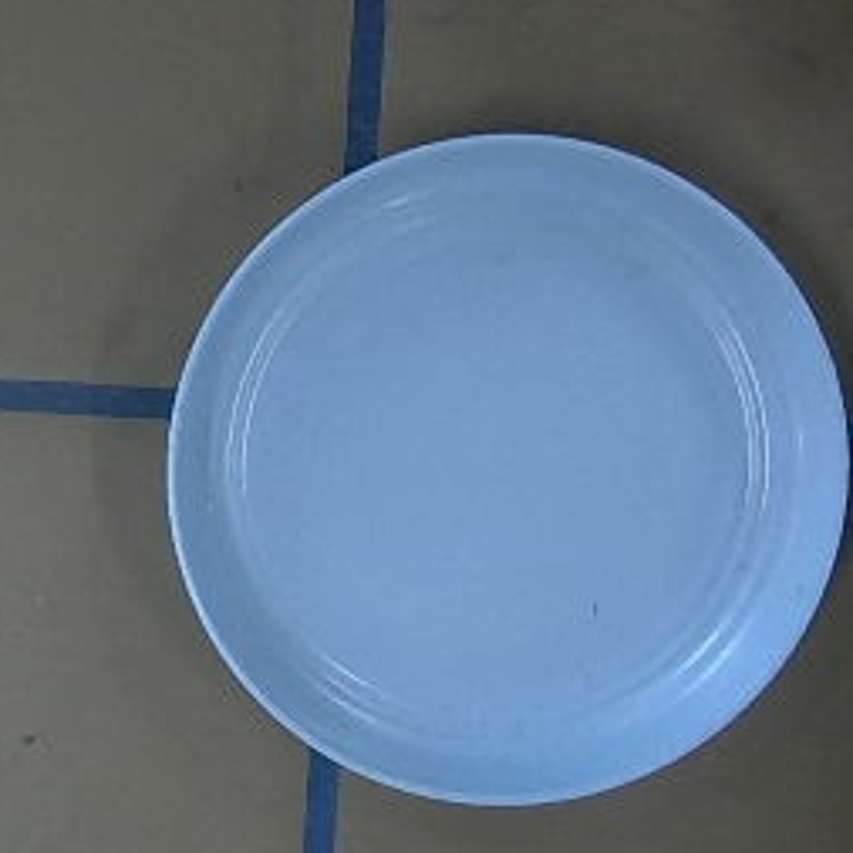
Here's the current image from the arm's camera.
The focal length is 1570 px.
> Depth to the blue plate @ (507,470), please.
approx. 48.3 centimeters
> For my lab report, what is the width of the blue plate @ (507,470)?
approx. 20.2 centimeters
